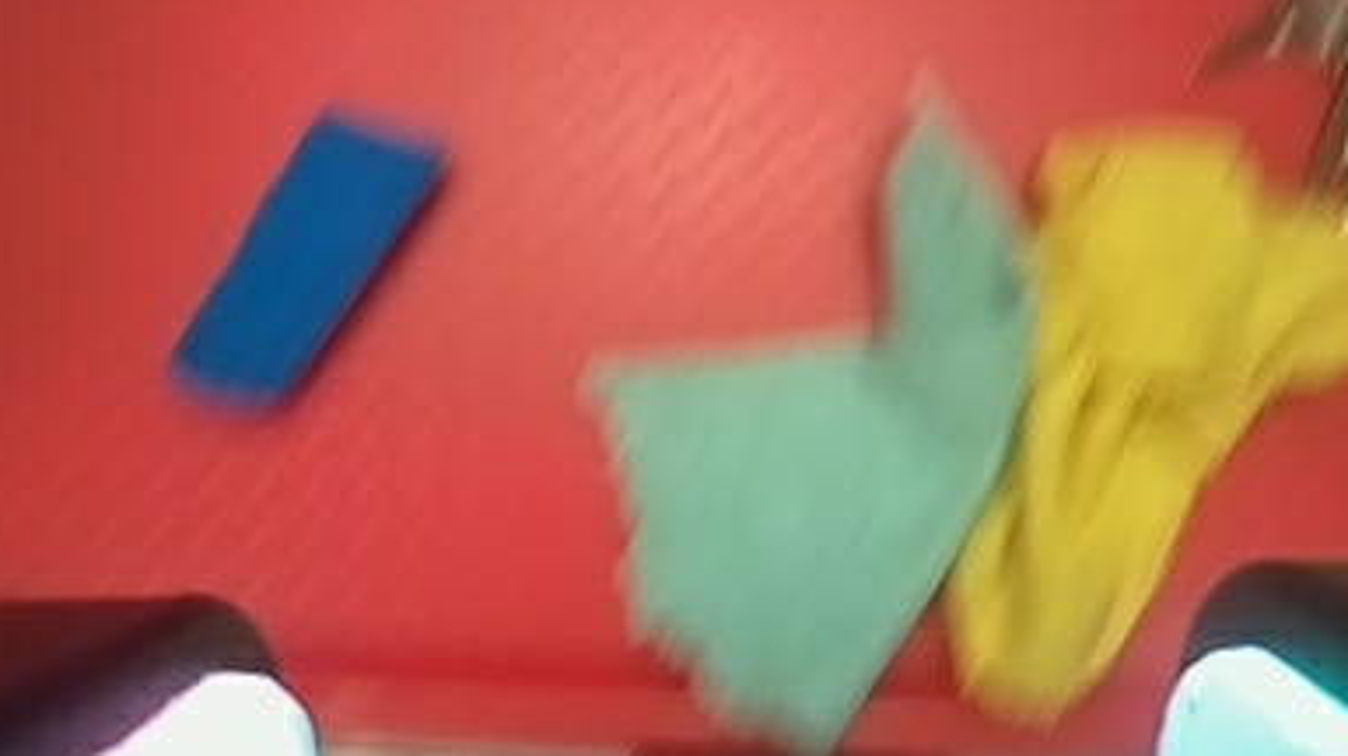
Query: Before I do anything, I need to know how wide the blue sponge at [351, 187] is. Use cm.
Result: The blue sponge at [351, 187]: about 2.8 cm.
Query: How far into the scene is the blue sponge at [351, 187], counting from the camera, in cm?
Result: Looks like 24.8 cm.
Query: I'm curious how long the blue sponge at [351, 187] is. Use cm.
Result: 6.7 cm or so.
